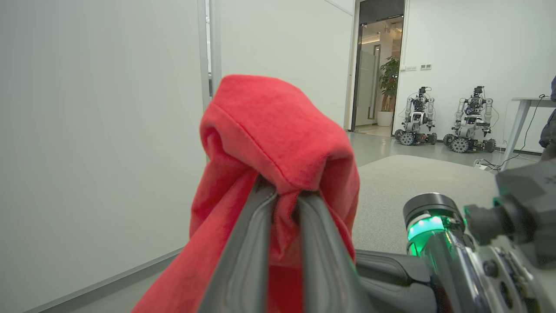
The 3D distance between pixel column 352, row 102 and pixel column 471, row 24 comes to 2.17 metres.
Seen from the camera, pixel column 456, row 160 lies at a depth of 2.64 metres.
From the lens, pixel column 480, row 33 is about 2.89 metres away.
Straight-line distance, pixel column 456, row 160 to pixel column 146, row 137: 3.35 metres.
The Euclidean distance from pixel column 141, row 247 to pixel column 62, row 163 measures 0.38 metres.
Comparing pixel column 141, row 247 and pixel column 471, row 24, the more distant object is pixel column 471, row 24.
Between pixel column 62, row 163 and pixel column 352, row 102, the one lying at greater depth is pixel column 352, row 102.
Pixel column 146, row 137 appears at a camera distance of 0.71 metres.
